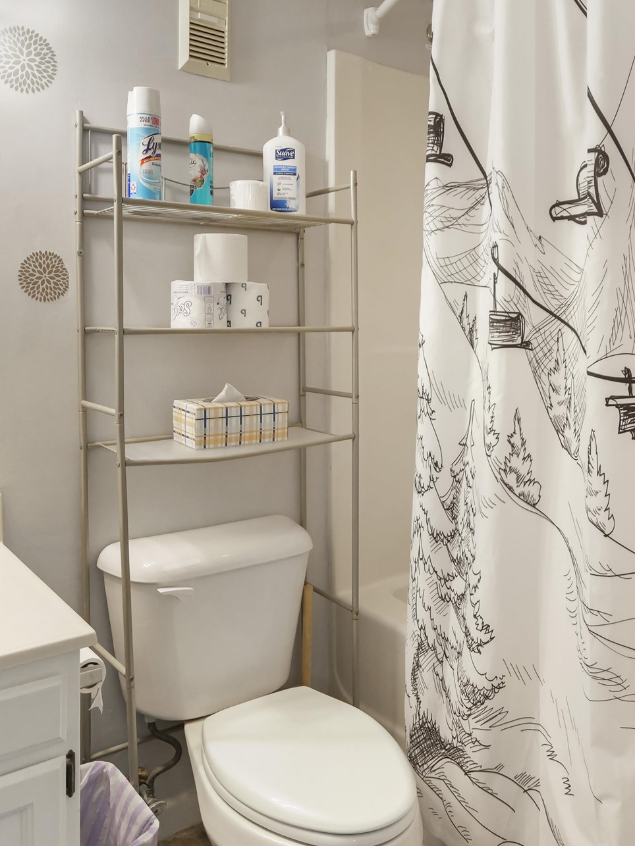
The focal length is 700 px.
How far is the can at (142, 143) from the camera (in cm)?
147.5
